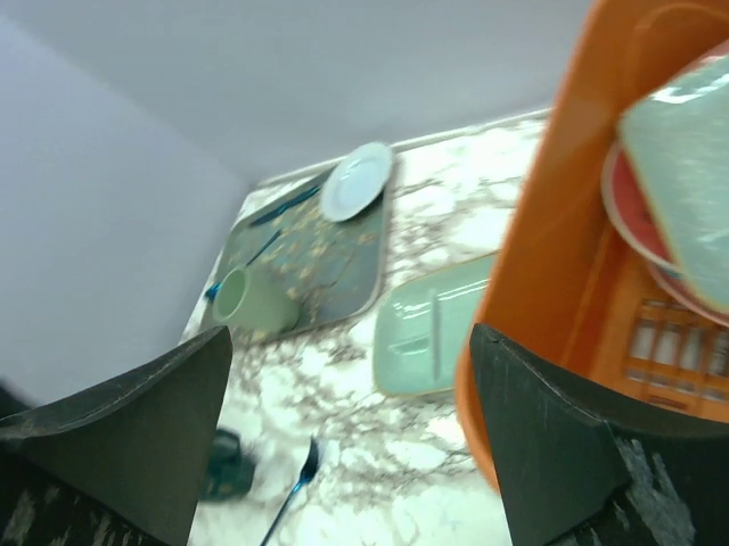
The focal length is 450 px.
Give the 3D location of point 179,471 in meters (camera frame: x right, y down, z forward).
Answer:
(-0.045, 0.047, 0.107)

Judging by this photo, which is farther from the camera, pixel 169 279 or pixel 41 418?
pixel 169 279

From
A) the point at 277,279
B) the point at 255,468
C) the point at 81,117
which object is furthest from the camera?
the point at 81,117

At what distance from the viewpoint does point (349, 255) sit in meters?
0.656

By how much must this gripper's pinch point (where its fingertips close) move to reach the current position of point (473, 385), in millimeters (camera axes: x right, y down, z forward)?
(65, 42, 100)

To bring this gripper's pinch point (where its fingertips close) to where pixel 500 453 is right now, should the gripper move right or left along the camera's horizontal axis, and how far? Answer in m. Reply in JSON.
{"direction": "right", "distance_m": 0.041}

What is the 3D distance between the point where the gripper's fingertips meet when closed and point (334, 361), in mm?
445

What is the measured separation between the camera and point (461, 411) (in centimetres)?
24.1

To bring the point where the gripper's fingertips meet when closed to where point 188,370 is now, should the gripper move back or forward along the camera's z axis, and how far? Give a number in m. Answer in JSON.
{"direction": "back", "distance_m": 0.037}

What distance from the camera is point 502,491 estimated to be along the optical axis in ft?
0.376

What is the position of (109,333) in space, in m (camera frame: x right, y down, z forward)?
(-0.512, 0.116, 0.882)

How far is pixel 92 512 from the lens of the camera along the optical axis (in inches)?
2.92

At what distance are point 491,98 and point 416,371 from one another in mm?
356

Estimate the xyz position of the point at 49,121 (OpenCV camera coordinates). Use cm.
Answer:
(-58.2, -28.3, 80.9)

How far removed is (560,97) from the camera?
0.969ft

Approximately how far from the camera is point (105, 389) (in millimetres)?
92

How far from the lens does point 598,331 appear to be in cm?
34.6

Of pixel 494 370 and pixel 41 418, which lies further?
pixel 494 370

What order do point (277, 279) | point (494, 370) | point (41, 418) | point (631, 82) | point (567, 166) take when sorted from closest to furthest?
point (41, 418)
point (494, 370)
point (567, 166)
point (631, 82)
point (277, 279)

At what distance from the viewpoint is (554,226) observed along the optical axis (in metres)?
0.299

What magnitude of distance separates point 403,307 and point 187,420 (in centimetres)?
42.5

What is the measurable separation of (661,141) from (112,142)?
930 mm

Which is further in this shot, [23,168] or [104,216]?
[104,216]

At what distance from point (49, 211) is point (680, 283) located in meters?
0.952

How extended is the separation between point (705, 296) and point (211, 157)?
39.15 inches

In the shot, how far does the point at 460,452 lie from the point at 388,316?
17.3cm

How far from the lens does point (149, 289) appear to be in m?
0.931
